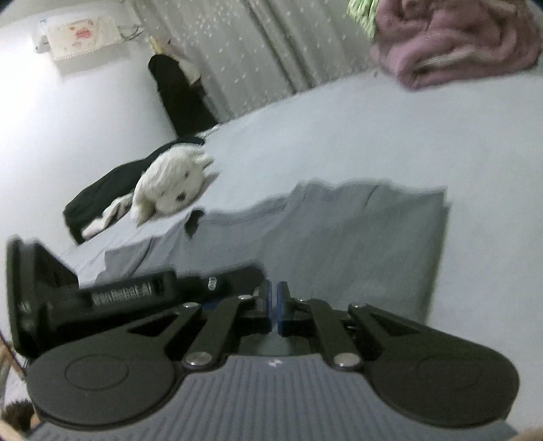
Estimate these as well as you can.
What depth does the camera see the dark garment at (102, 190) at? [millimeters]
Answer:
800 millimetres
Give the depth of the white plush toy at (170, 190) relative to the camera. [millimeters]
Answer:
478 millimetres
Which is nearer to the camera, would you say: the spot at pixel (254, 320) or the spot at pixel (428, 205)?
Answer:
the spot at pixel (254, 320)
